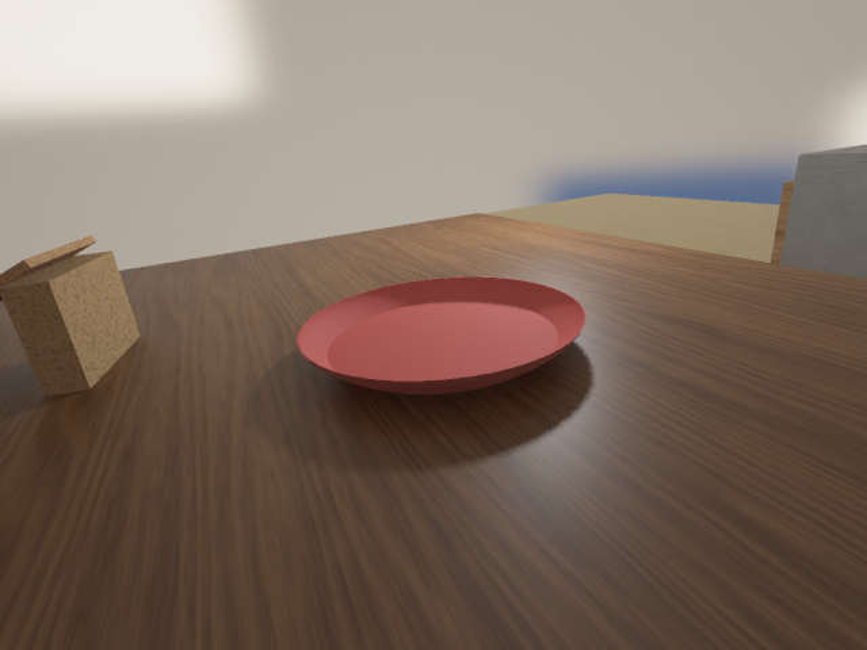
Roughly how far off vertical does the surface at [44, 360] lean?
approximately 0 deg
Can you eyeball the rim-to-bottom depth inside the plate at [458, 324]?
approximately 20 millimetres
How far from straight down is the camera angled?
approximately 69 deg
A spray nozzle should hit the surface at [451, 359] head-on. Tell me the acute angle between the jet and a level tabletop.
approximately 90 deg
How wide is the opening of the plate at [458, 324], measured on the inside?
approximately 235 millimetres
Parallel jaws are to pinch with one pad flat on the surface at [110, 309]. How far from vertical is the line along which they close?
approximately 90 deg
